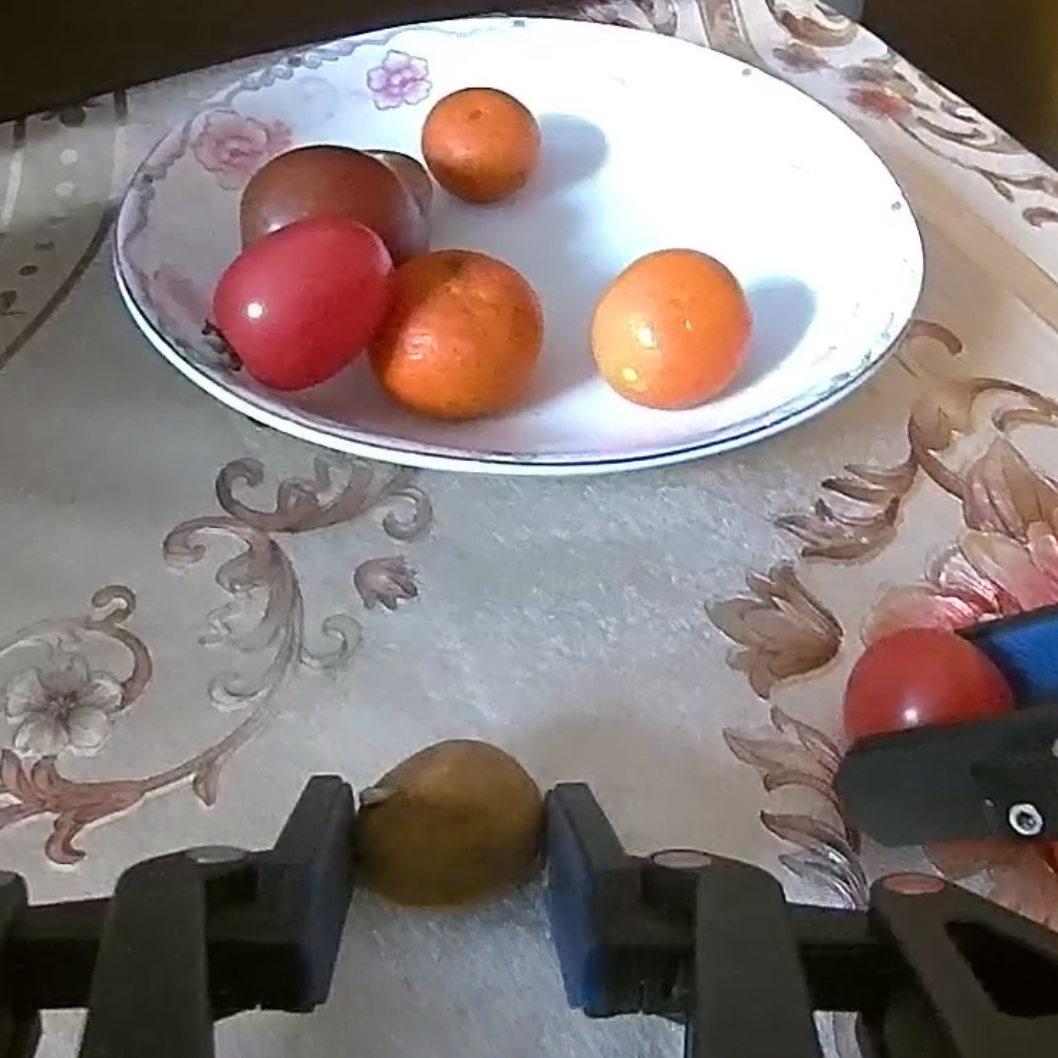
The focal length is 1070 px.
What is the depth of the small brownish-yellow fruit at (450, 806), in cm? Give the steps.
Real size ~ 2.5 cm
Endpoints: (450, 740), (450, 909)
Size in the image = 909 - 740 = 169 px
Depth = focal length * real size / size in the image = 1070 * 2.5 / 169 = 15.8 cm
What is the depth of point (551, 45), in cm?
28.7
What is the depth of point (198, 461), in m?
0.23
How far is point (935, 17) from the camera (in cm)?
76.9
